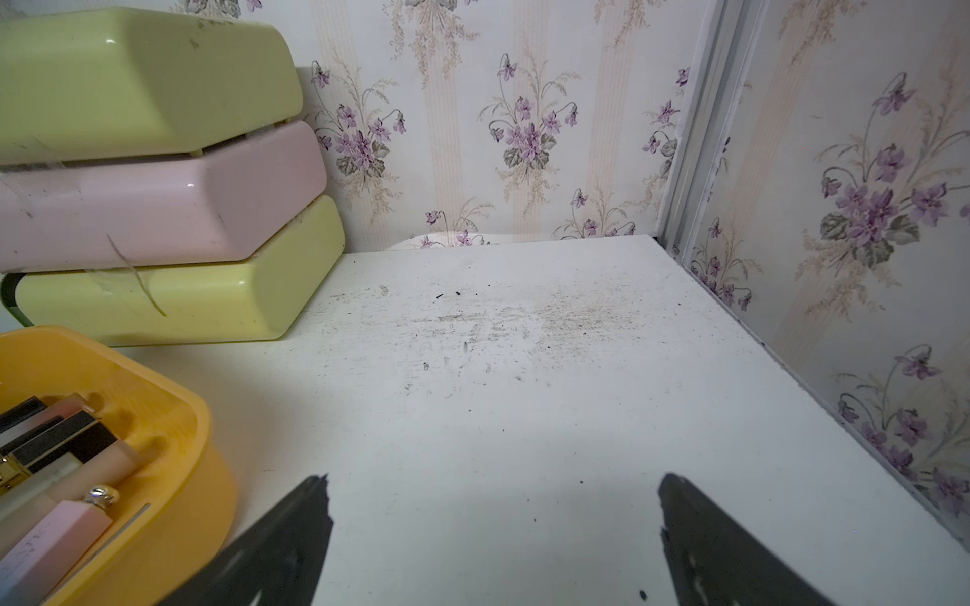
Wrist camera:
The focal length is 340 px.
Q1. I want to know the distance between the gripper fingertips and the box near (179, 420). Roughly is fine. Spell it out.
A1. two hundred twenty-three millimetres

